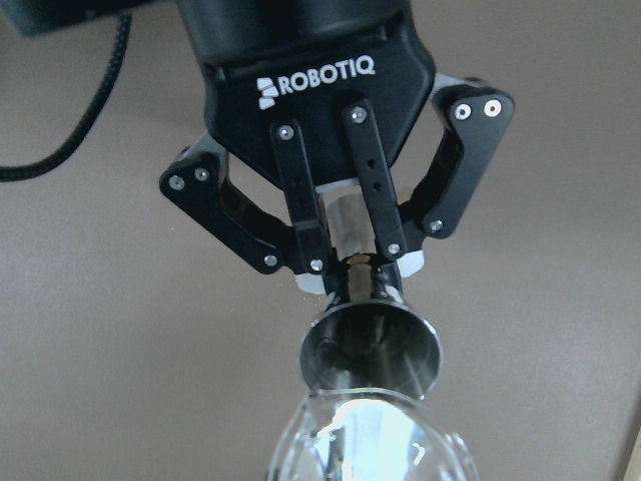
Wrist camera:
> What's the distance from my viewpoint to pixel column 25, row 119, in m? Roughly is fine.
About 0.34 m.
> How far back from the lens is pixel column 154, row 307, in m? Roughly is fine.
About 0.37 m.
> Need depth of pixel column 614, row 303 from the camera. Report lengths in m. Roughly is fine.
About 0.37 m.
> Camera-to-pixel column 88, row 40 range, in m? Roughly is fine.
About 0.34 m.
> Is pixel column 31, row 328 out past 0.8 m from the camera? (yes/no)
No.
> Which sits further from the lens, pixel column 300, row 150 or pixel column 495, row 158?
Pixel column 495, row 158.
